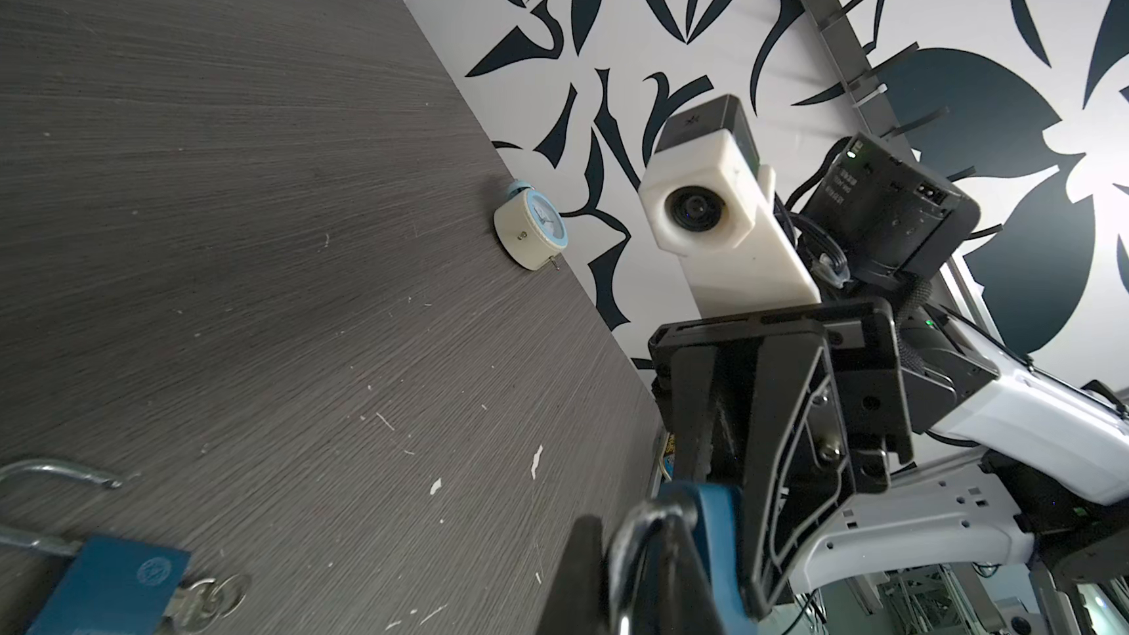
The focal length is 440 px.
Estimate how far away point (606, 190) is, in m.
0.675
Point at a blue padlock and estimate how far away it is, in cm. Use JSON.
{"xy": [98, 618], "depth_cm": 16.7}
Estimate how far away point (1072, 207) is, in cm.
54.9
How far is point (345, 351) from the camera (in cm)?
30.4
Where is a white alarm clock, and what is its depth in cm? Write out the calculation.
Pixel: (532, 232)
Edges: (506, 201), (554, 256)
Apparent span = √((554 − 506)² + (256 − 201)²) = 73 px
Real span ≈ 8.2 cm
Depth = focal length × real span ÷ apparent span = 440 × 8.2 ÷ 73 = 49.4 cm
